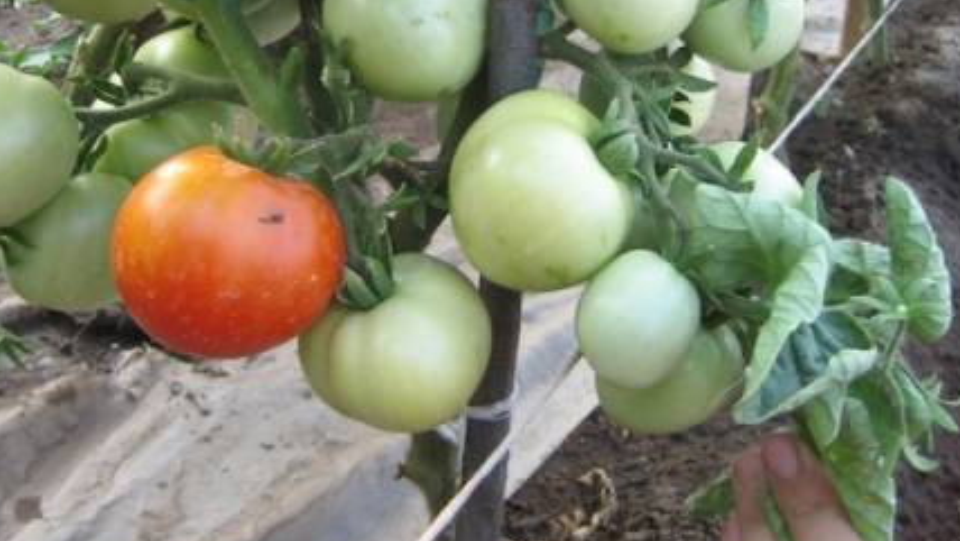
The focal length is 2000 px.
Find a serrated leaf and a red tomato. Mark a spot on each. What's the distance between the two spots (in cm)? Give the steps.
Serrated leaf: pixel (918, 263), depth ≈ 62.6 cm
Red tomato: pixel (225, 254), depth ≈ 59.7 cm
Gap across the image ≈ 21.4 cm
Depth gap = 62.6 - 59.7 = 2.9 cm
Straight-line distance = sqrt(gap across the image^2 + depth gap^2) = sqrt(21.4^2 + 2.9^2) = 21.6 cm
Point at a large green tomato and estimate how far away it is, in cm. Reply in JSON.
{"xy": [402, 351], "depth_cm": 62.9}
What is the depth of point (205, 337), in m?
0.612
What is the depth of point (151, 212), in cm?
60.7
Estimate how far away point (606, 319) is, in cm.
60.6
